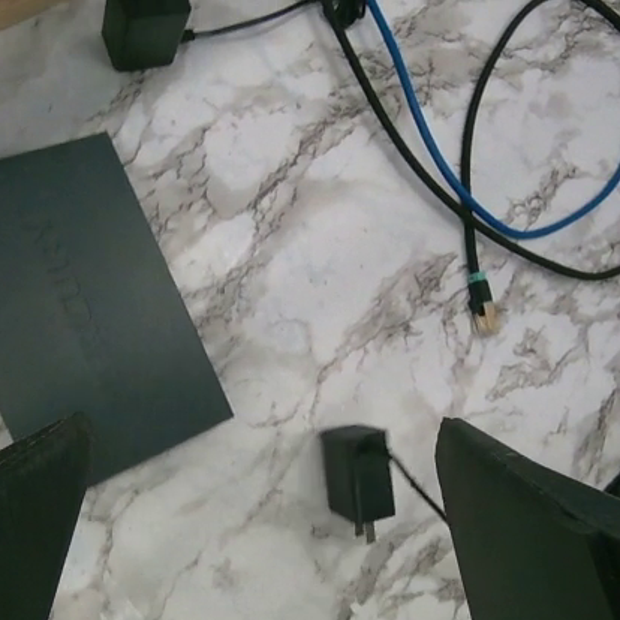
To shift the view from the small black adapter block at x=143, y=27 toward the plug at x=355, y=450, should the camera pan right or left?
right
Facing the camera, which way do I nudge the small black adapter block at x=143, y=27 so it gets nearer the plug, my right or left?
left
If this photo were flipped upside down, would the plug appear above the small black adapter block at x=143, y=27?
yes
